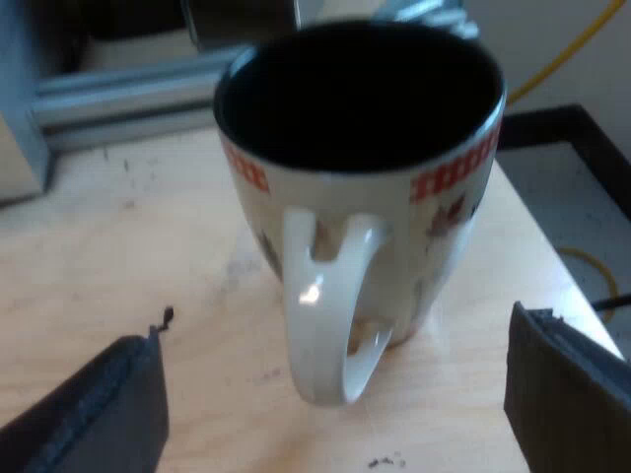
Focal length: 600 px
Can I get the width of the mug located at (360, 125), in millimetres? ~70 mm
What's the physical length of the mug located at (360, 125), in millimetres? ~105 mm
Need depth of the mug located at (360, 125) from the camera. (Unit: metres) ~0.223 m
